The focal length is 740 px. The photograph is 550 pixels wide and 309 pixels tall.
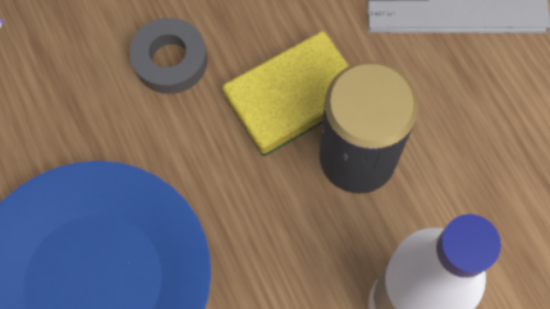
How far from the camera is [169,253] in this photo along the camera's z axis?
596mm

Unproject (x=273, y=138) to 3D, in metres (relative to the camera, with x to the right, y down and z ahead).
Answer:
(-0.001, -0.013, 0.607)

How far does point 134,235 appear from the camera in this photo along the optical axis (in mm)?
605

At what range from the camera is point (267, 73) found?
0.63 metres

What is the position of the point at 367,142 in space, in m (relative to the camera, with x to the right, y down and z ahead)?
(0.064, -0.008, 0.503)

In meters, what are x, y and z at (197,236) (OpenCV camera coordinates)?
(-0.060, 0.065, 0.588)

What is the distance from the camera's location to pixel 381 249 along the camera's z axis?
600mm

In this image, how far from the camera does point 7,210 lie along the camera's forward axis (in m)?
0.60

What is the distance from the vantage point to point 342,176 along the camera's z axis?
0.58 metres

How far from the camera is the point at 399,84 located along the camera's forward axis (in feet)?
1.69

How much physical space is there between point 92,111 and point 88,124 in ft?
0.04

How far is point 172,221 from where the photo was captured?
0.60 metres

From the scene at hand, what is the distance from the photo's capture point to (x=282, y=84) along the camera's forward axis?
0.62 metres
